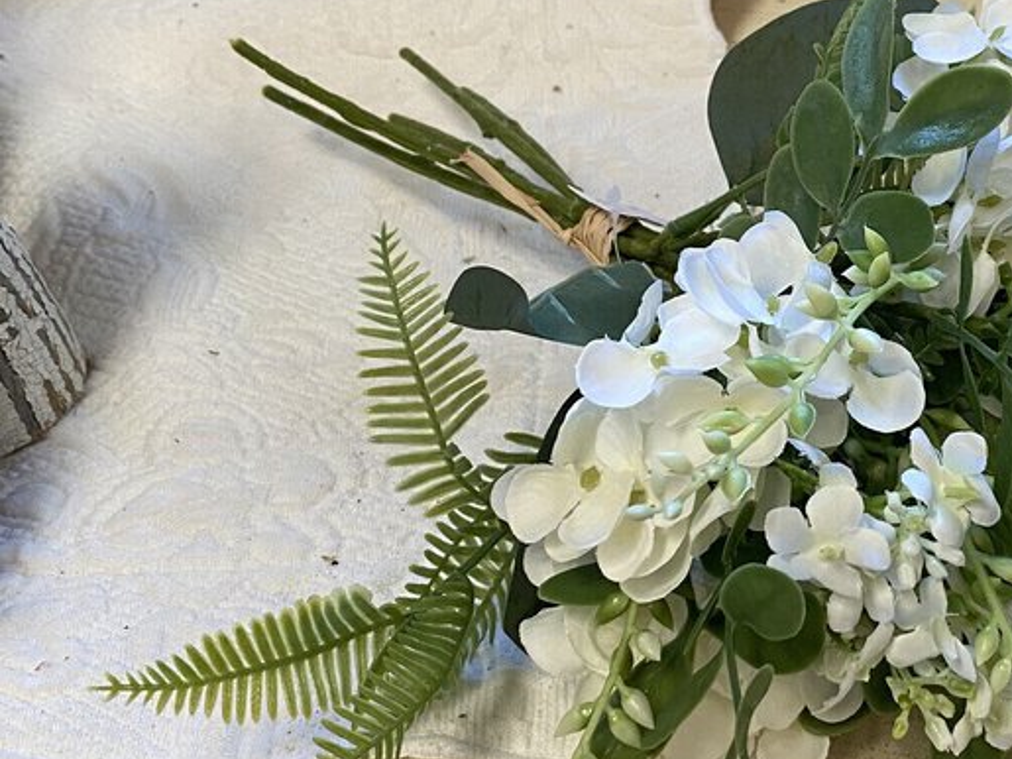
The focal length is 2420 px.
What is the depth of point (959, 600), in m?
0.49
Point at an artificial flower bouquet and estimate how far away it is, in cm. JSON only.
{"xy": [869, 459], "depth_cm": 49.8}
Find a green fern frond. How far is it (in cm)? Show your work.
Location: (270, 663)
Edge pixels: (101, 691), (399, 614)
Size in pixels = √((399 - 101)² + (691 - 614)²) = 308 px
True size ≈ 6.5 cm
Distance from the camera = focal length · true size / size in pixels = 2420 · 6.5 / 308 = 51.1 cm
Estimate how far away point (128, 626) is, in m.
0.57
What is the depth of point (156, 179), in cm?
70.1
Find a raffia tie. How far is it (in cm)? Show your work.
Location: (574, 236)
Edge pixels: (458, 158), (614, 248)
Size in pixels = √((614 - 458)² + (248 - 158)²) = 180 px
True size ≈ 4.5 cm
Distance from the camera = focal length · true size / size in pixels = 2420 · 4.5 / 180 = 60.5 cm
